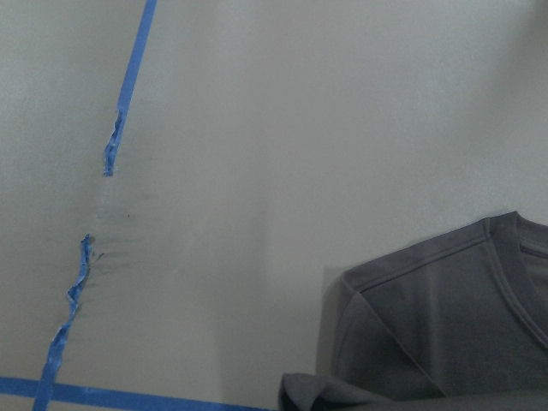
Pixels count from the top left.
I'd like the distance from the camera to the point at (377, 121). In millimetres, please. Just the number.
304
Answer this for the image: the point at (383, 244) closer to the camera than the point at (47, 44)?
yes
Could you estimate how far the point at (395, 345) is from the camera in millimetres? Just the number.
249
Estimate the distance between the camera and the point at (474, 71). In millimetres, please. Just the number.
318
Length of the straight line joining the point at (377, 121) and the point at (474, 71) in millimetres? Just the number.
93
What's the camera's distance to the point at (467, 24) in millimetres? Just the number.
333
Can you tell if the point at (45, 393) is more than 500 mm away from the camera?
no
What distance separates the point at (45, 393) from the point at (395, 345) in millimetres? Just the number.
218
